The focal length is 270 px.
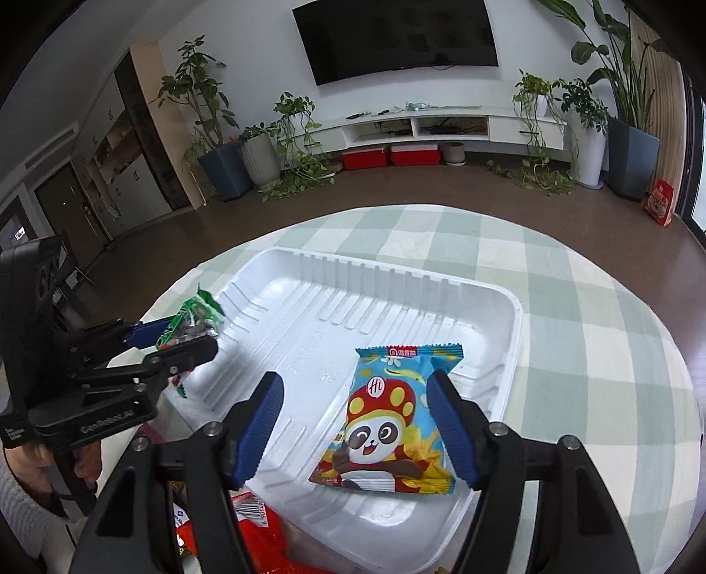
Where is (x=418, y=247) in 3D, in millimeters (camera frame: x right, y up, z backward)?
(72, 66, -293)

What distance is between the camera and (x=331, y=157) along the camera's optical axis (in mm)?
1882

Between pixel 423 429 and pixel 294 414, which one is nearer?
pixel 423 429

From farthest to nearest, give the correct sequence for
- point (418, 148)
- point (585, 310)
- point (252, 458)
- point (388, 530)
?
point (418, 148), point (585, 310), point (388, 530), point (252, 458)

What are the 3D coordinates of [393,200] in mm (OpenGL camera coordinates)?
(220, 587, -1410)

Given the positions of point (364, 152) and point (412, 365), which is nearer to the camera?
point (412, 365)

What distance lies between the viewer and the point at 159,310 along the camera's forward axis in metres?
0.332

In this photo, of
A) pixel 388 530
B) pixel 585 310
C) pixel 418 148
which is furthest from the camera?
pixel 418 148

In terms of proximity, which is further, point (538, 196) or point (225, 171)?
point (225, 171)

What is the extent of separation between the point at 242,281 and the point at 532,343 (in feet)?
0.957

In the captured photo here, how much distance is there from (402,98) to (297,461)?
2.155 m

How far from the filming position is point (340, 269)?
0.842 feet

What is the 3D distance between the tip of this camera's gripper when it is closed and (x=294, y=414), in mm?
84

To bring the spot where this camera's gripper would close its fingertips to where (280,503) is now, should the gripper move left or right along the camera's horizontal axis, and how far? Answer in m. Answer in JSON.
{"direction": "left", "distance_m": 0.041}

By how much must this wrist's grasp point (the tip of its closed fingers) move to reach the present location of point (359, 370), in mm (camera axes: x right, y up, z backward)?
(3, -4, -39)

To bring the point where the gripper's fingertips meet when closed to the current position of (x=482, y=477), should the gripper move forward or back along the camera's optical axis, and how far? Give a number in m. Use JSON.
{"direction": "back", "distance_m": 0.071}

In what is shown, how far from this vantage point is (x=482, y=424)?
0.245ft

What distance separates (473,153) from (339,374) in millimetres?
2095

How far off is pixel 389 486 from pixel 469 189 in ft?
5.218

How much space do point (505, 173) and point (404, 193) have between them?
717mm

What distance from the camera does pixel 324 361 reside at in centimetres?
21.4

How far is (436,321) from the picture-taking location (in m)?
0.213

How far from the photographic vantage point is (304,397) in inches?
7.64

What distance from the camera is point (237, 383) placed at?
21.7cm

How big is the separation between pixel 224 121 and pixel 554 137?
8.724 ft

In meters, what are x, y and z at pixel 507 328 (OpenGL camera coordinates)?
(0.106, -0.015, -0.165)

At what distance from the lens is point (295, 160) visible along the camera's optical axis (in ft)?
5.886
